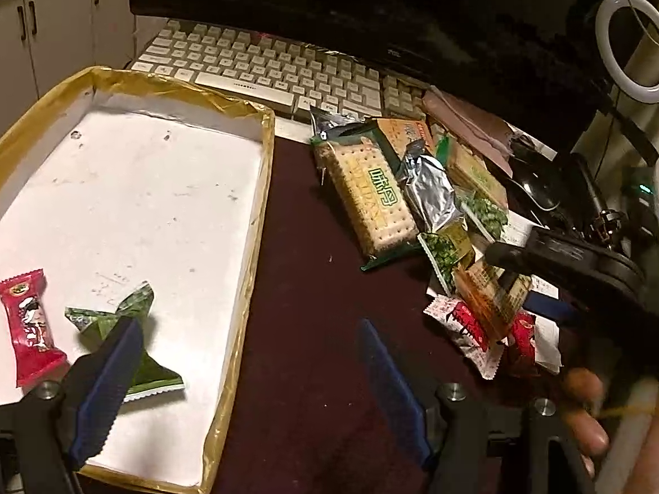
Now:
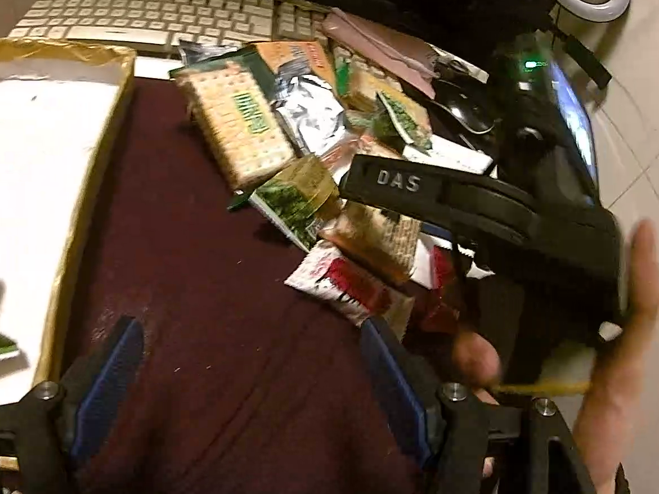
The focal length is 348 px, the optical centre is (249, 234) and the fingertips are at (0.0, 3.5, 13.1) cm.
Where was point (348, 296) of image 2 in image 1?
[467, 330]
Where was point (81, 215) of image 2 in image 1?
[253, 263]
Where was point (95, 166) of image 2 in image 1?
[261, 218]
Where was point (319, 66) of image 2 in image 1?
[428, 145]
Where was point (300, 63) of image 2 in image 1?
[419, 144]
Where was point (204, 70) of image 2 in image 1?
[343, 144]
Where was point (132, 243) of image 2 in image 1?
[282, 291]
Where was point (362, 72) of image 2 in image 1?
[459, 150]
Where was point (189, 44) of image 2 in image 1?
[317, 111]
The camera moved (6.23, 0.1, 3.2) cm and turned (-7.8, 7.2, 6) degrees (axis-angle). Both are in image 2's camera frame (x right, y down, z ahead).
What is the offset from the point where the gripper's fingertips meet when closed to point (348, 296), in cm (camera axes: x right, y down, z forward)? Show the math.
Match in image 1: (467, 330)
Lens distortion: too large to triangulate
Estimated depth ≈ 18.2 cm
Right of the camera ≈ 5.4 cm
Down from the camera ≈ 3.4 cm
Offset = (right, down, depth) - fingertips = (5.4, 3.4, 18.2) - (0.0, 3.5, 13.1) = (5.4, -0.1, 5.1) cm
Is that point where the fingertips would close? no
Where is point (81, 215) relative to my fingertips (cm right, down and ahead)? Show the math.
Match in image 1: (253, 263)
Lens distortion: too large to triangulate
Estimated depth ≈ 15.9 cm
Right of the camera ≈ -8.4 cm
Down from the camera ≈ -0.9 cm
Offset = (right, down, depth) - fingertips = (-8.4, -0.9, 15.9) - (0.0, 3.5, 13.1) = (-8.4, -4.4, 2.8) cm
Is that point where the fingertips would close? no
